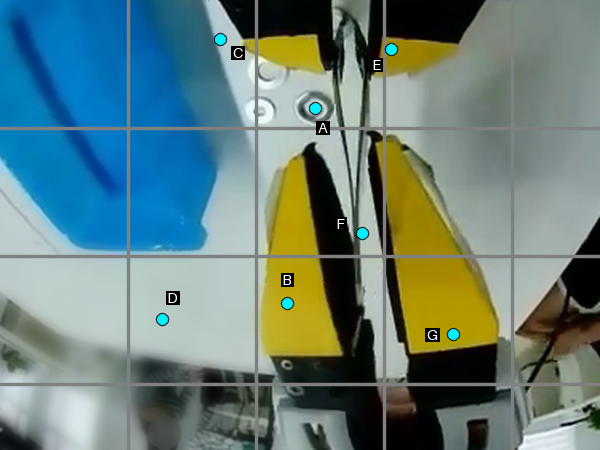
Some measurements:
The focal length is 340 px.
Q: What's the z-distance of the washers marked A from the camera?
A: about 16.2 centimetres
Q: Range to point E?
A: about 8.5 centimetres
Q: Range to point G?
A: about 6.3 centimetres
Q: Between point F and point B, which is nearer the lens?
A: point B
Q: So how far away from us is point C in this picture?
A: about 13.7 centimetres
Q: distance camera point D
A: about 46.5 centimetres
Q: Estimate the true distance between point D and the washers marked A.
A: about 42.2 centimetres
